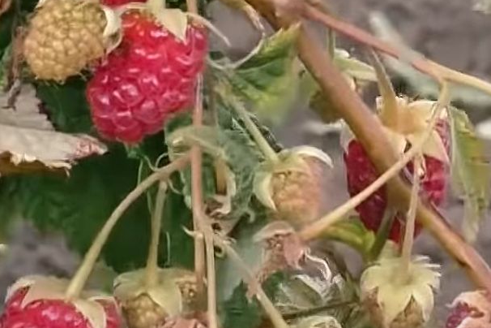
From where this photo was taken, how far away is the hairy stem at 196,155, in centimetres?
35.4cm.
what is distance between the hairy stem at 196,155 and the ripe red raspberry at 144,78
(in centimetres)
1.8cm.
